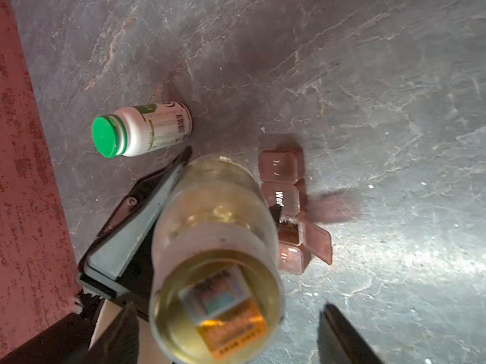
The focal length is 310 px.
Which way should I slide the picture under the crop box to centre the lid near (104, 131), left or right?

Right

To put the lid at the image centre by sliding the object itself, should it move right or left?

Right

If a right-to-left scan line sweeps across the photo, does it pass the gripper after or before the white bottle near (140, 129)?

Before

